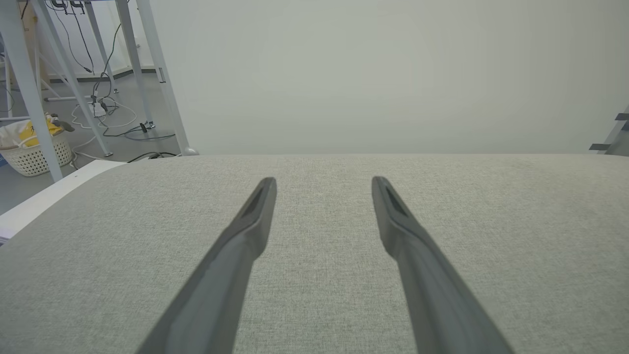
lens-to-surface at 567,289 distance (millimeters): 191
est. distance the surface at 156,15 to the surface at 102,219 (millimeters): 455
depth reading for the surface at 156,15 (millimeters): 495
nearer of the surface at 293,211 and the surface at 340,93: surface at 293,211
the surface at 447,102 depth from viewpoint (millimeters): 573
